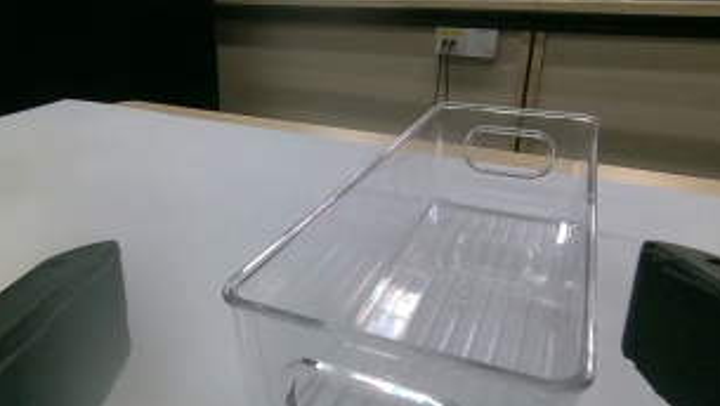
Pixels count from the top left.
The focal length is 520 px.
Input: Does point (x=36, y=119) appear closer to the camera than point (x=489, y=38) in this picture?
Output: Yes
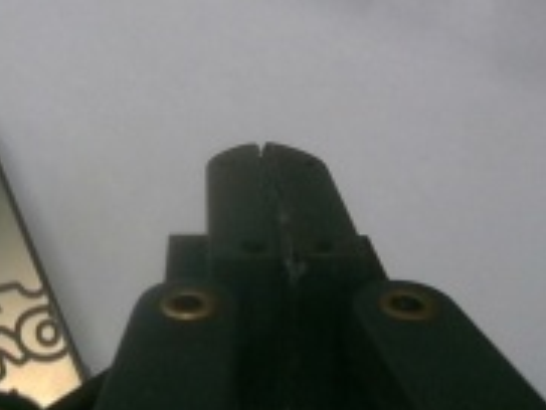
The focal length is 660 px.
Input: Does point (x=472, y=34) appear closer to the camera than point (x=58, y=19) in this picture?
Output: No
